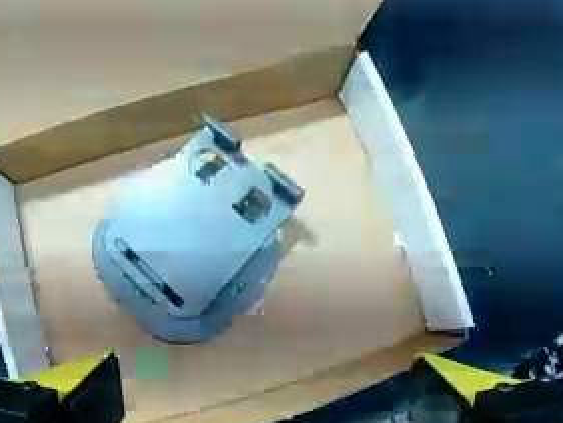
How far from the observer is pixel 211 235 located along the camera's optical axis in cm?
18.3

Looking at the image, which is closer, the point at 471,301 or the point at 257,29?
the point at 257,29

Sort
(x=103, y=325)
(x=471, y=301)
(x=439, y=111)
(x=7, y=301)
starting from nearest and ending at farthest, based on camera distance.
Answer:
(x=7, y=301) → (x=103, y=325) → (x=471, y=301) → (x=439, y=111)

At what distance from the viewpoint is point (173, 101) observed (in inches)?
7.30

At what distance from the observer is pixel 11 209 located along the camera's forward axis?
18.5cm

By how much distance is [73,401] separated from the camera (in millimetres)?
77

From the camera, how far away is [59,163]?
0.193m

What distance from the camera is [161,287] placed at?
0.177 meters

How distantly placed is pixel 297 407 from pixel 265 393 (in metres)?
0.029

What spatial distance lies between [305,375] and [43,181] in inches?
6.50

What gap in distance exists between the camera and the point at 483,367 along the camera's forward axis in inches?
7.95

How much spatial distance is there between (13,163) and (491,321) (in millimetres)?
264

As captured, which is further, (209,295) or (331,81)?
(331,81)

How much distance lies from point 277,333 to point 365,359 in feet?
0.145

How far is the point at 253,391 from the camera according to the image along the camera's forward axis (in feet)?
0.611

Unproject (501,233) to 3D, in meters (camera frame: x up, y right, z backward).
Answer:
(-0.013, 0.127, -0.220)

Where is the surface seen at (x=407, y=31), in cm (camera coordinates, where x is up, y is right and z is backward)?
(11.5, 8.1, -24.4)

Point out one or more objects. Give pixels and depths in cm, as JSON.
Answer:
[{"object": "box", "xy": [415, 231], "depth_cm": 18.8}]
